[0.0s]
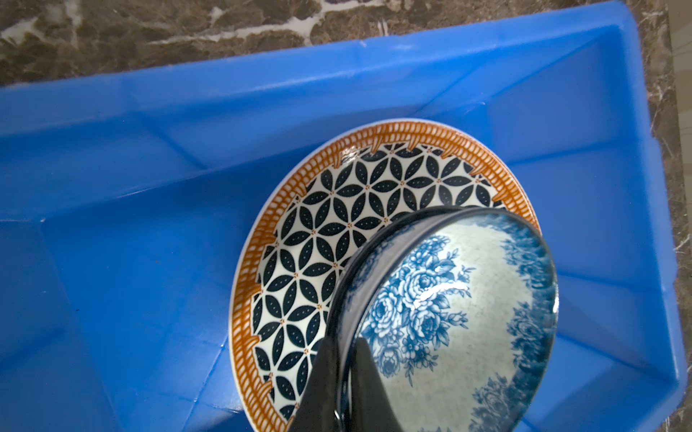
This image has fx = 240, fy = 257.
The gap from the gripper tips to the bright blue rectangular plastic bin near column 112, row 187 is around fourteen centimetres.
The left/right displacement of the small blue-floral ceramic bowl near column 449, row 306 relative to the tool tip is six centimetres to the right.
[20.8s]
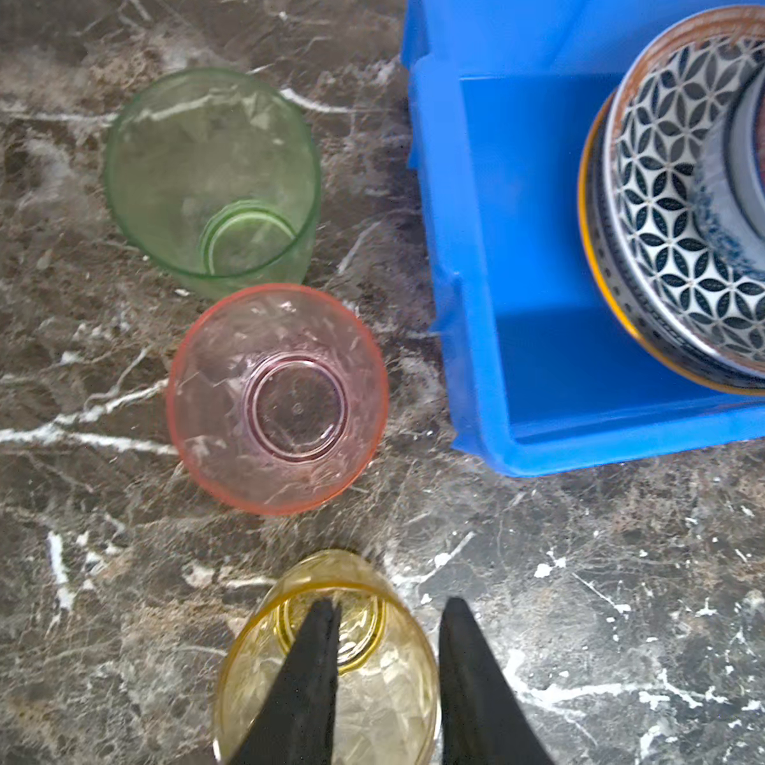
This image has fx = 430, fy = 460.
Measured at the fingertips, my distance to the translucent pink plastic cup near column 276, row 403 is eighteen centimetres.
